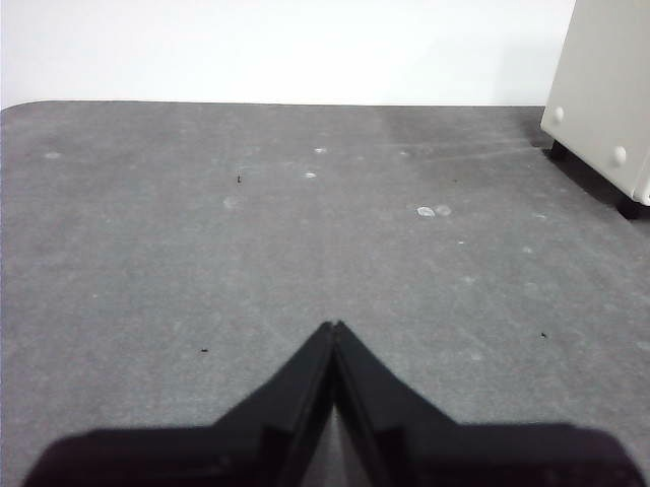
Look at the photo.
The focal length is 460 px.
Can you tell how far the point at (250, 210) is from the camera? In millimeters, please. 424 millimeters
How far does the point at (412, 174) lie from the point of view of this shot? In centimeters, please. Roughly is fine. 51 centimeters
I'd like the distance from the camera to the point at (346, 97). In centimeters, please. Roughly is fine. 71 centimeters
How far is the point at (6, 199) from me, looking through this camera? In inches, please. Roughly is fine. 17 inches
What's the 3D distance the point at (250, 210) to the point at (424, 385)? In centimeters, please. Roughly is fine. 23 centimeters
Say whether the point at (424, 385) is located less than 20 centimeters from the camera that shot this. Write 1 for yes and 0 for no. 0
